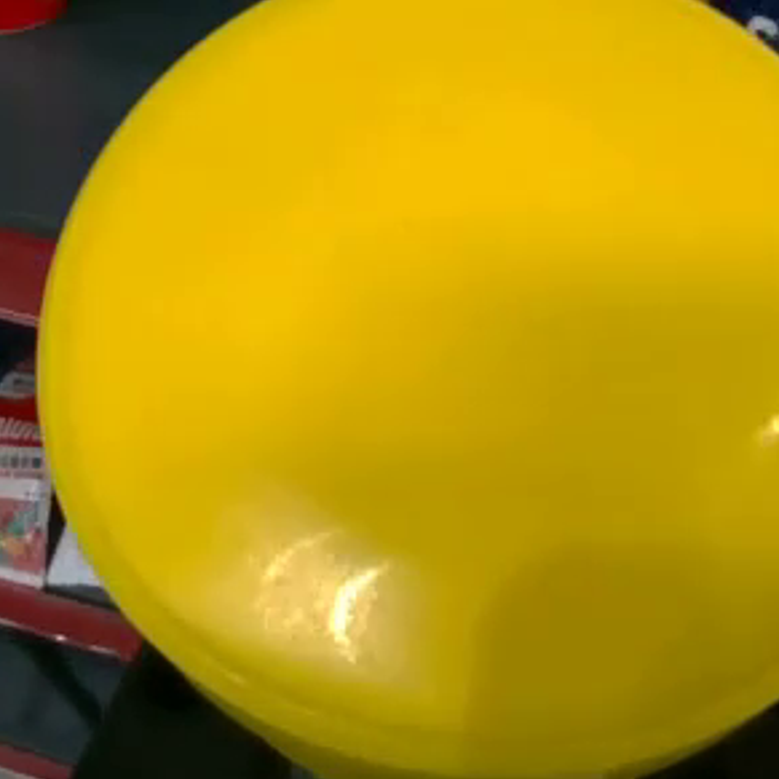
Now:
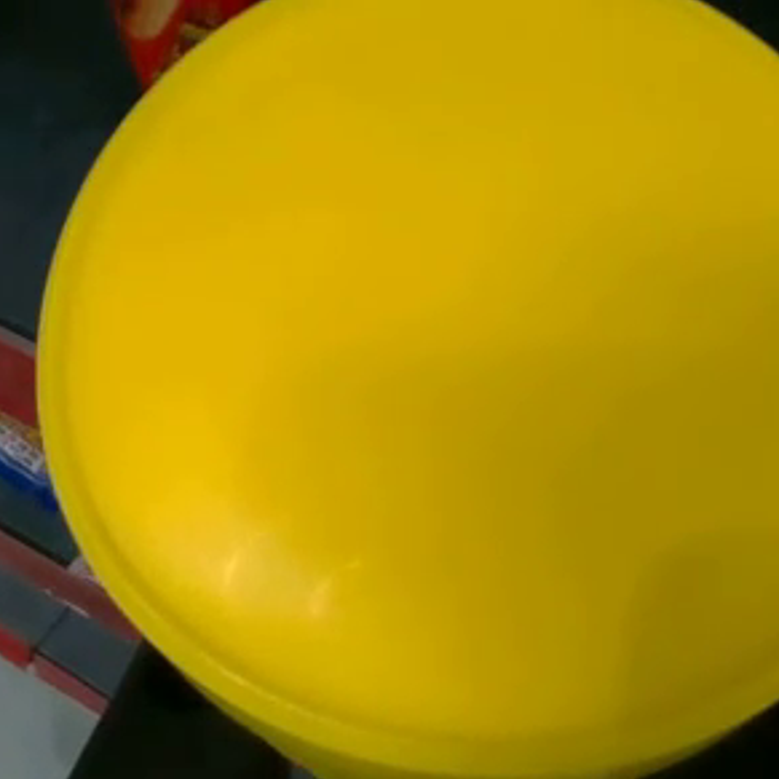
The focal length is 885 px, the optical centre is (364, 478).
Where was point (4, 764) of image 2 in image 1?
out of view
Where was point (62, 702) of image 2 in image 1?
out of view
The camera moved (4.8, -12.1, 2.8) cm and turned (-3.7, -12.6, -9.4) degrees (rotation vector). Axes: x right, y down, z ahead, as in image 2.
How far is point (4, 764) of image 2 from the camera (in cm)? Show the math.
Same point in image 1: out of view, so can't triangulate
Estimated depth ≈ 119.7 cm
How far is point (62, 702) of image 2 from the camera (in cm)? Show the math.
Same point in image 1: out of view, so can't triangulate
Estimated depth ≈ 122.2 cm
